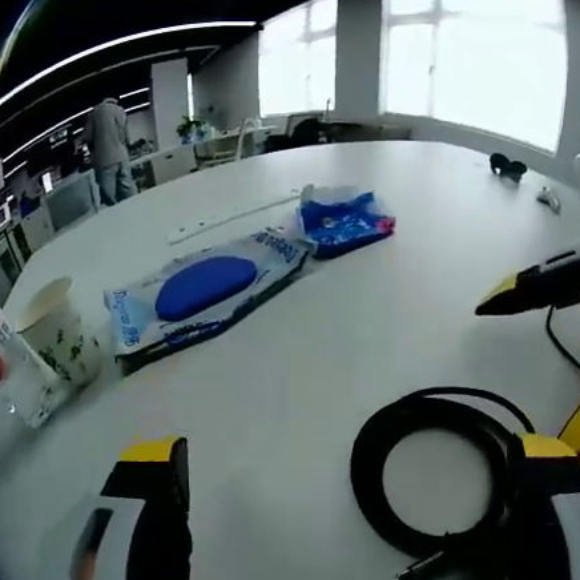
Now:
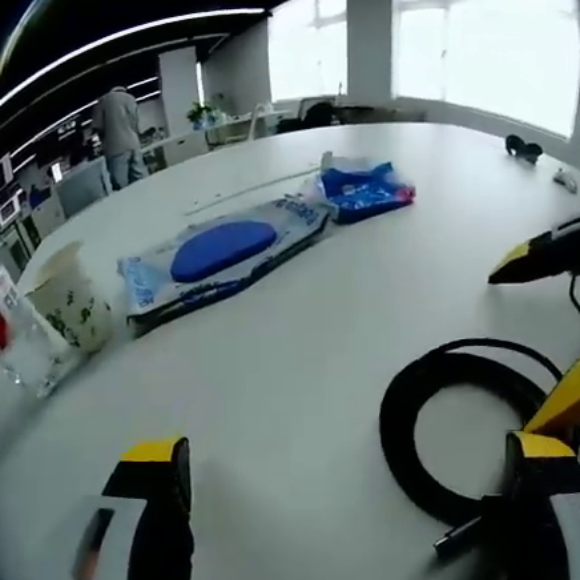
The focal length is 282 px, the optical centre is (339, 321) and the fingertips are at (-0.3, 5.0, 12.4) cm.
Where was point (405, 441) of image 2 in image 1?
[374, 484]
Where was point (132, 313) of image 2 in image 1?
[119, 352]
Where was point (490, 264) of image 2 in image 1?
[476, 295]
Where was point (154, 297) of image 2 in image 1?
[140, 336]
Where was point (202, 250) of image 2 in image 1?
[186, 288]
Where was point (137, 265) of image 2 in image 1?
[123, 300]
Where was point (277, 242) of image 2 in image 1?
[257, 281]
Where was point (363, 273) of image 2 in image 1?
[342, 313]
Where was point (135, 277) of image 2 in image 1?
[121, 315]
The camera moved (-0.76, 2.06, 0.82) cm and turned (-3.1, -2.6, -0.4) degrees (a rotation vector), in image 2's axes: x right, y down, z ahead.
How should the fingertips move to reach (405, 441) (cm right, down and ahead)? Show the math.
In image 1: (374, 484)
Lens distortion: too large to triangulate
Depth ≈ 12.7 cm
Right of the camera ≈ 3.2 cm
Down from the camera ≈ 5.9 cm
Offset = (right, down, depth) - fingertips = (3.2, 5.9, 12.7) - (-0.3, 5.0, 12.4) = (3.5, 0.9, 0.3) cm
Between the fingers? maybe
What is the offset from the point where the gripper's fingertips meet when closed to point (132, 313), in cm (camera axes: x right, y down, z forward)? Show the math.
In image 1: (119, 352)
Lens distortion: too large to triangulate
Depth ≈ 17.6 cm
Right of the camera ≈ -16.1 cm
Down from the camera ≈ -0.6 cm
Offset = (right, down, depth) - fingertips = (-16.1, -0.6, 17.6) - (-0.3, 5.0, 12.4) = (-15.8, -5.6, 5.2) cm
Between the fingers? no
